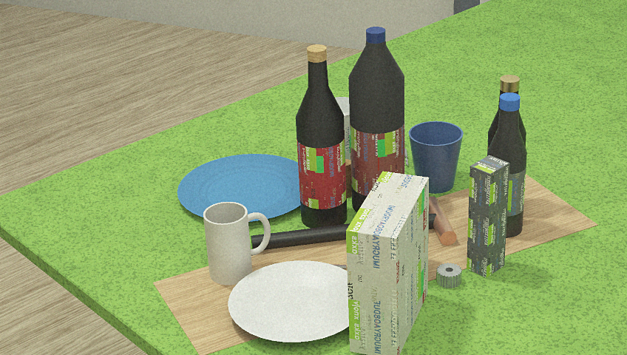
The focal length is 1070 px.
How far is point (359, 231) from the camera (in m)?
1.355
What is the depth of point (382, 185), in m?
1.455
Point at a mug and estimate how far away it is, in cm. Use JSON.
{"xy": [231, 241], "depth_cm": 156.7}
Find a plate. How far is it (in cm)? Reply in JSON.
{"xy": [243, 184], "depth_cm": 186.5}
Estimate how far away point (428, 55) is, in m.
2.341
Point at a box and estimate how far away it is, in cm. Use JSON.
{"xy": [387, 263], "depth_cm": 136.0}
